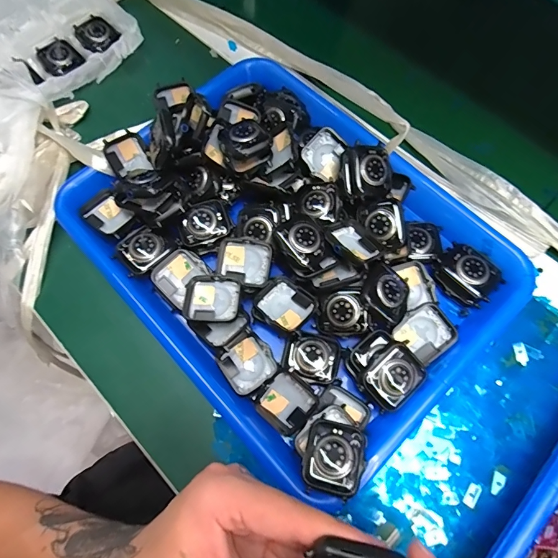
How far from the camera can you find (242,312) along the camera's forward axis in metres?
0.282

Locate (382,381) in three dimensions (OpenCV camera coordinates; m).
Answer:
(0.071, 0.070, 0.262)

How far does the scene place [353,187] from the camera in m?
0.311

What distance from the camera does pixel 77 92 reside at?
39.5 centimetres

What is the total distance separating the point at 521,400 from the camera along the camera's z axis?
286 mm

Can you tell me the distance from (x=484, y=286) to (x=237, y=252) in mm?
197

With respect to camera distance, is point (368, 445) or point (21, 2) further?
point (21, 2)

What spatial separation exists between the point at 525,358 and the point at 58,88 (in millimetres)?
491

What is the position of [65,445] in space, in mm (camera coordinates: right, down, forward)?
(-421, 329, 748)

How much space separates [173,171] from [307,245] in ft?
0.440

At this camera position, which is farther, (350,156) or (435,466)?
(350,156)

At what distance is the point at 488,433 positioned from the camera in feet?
0.909

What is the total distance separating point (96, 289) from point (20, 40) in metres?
0.295

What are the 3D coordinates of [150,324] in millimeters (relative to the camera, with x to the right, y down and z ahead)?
(-103, 36, 306)

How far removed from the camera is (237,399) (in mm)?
281

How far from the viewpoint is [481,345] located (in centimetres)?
27.4

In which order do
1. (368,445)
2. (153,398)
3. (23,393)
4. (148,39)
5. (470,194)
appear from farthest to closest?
1. (23,393)
2. (148,39)
3. (470,194)
4. (153,398)
5. (368,445)

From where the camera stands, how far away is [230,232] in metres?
0.315

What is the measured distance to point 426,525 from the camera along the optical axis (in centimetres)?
25.9

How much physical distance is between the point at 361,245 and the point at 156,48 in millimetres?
310

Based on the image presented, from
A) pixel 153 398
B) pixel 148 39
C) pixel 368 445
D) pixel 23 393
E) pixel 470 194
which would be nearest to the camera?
pixel 368 445

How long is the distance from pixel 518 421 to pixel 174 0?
1.747 feet

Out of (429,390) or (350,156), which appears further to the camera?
(350,156)
